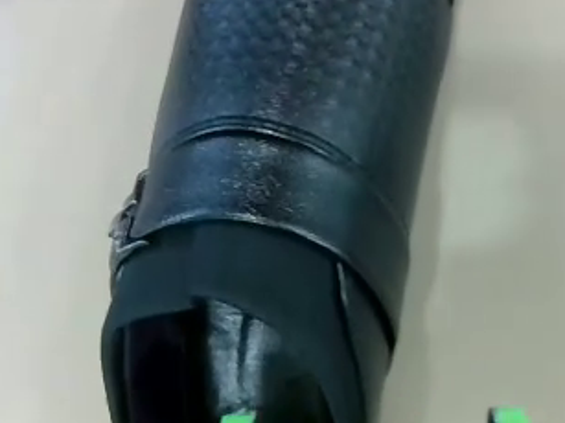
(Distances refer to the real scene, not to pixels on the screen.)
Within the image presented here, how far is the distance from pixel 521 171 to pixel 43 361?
0.686 feet

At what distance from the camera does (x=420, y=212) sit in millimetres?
219

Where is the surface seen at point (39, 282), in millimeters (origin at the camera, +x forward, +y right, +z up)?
(269, -103, -28)

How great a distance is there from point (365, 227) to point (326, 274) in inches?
0.66

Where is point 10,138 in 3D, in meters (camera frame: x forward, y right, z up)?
(0.266, -0.115, 0.031)

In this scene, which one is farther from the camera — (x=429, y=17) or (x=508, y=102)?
(x=508, y=102)

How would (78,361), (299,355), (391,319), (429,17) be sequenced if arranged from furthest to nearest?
(78,361)
(429,17)
(391,319)
(299,355)

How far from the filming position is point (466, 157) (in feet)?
0.696

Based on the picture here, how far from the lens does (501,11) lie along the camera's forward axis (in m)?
0.203

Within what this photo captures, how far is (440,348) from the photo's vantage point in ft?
0.727

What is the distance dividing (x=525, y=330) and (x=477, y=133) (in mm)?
68

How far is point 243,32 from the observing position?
0.545 feet

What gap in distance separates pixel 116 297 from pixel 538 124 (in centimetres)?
14.0

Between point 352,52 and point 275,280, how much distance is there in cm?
6.1

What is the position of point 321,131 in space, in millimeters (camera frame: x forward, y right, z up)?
(153, 9, 18)

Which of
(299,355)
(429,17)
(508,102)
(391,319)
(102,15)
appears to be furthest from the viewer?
(102,15)

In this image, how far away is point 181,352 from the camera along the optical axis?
144 millimetres

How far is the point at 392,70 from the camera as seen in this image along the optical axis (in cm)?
16.6

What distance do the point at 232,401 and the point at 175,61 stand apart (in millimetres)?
94

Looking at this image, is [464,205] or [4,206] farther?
[4,206]

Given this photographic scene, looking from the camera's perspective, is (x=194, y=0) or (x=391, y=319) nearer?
(x=391, y=319)

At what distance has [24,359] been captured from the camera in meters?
0.277

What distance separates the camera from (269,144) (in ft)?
0.496
